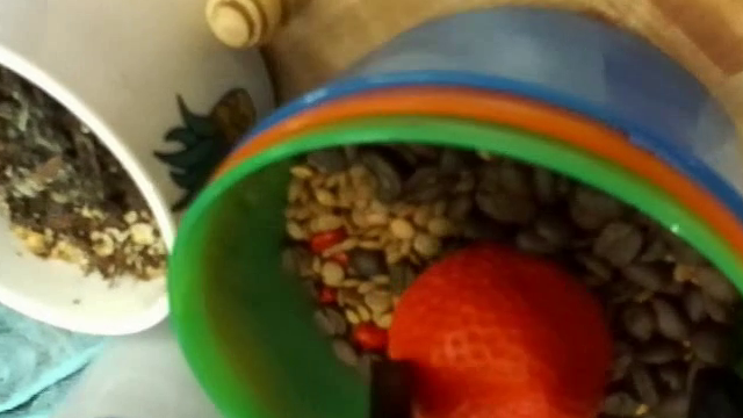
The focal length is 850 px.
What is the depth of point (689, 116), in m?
0.14
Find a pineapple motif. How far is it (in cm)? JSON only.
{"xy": [194, 149], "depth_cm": 17.4}
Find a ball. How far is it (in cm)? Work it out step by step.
Pixel: (504, 355)
Endpoints: (390, 325), (606, 391)
Span in pixels = sqrt((606 - 390)^2 + (391 - 325)^2) = 226 px
Actual span: about 4.4 cm
Depth = focal length * actual span / span in pixels = 850 * 4.4 / 226 = 16.5 cm
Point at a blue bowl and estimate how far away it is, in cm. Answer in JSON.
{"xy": [586, 55], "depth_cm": 13.9}
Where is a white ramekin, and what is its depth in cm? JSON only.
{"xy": [122, 42], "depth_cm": 16.7}
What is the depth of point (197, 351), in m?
0.17
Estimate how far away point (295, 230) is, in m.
0.18
